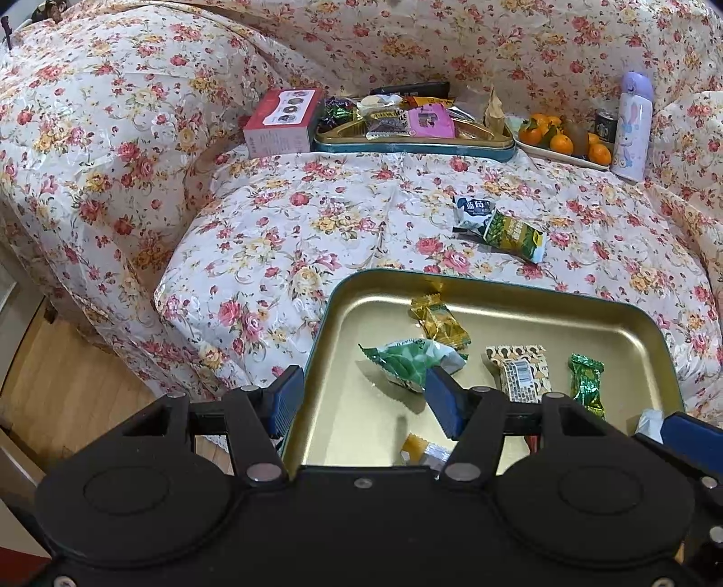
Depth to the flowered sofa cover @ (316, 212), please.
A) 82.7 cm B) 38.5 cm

B

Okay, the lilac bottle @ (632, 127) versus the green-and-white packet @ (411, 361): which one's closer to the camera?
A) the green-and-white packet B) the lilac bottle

A

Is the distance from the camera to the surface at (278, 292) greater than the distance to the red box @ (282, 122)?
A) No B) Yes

A

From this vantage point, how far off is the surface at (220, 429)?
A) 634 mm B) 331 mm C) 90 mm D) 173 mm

C

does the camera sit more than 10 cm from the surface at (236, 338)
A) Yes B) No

A

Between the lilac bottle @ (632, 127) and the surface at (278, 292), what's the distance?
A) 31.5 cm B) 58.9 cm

B

